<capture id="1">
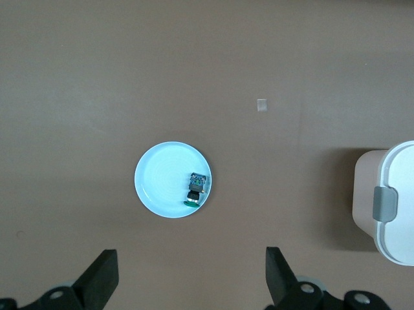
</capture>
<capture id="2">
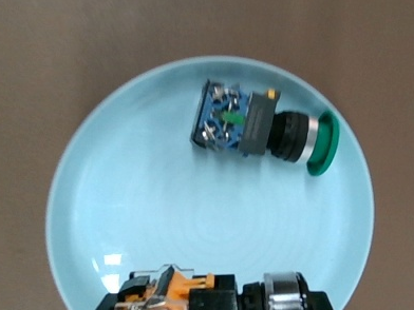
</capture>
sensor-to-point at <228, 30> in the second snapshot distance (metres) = 0.240
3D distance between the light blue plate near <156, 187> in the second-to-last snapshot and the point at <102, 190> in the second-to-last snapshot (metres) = 0.135
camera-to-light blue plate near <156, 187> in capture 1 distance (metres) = 0.613
